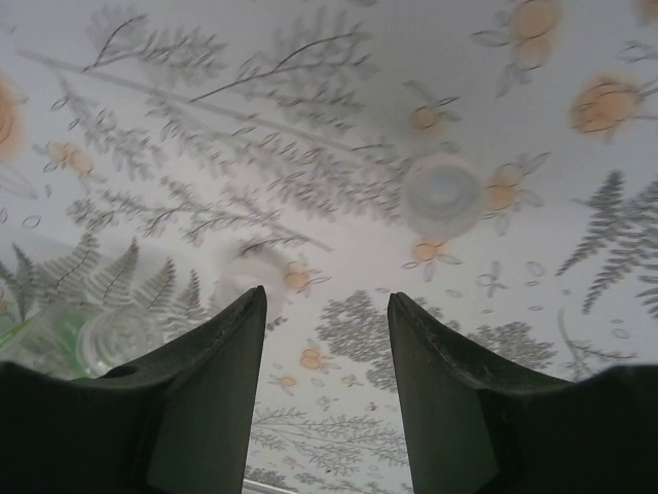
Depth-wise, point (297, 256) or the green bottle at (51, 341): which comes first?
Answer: Point (297, 256)
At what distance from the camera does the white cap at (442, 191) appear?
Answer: 15.8 centimetres
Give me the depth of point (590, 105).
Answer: 13.4 centimetres
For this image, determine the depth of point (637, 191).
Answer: 14.9 centimetres
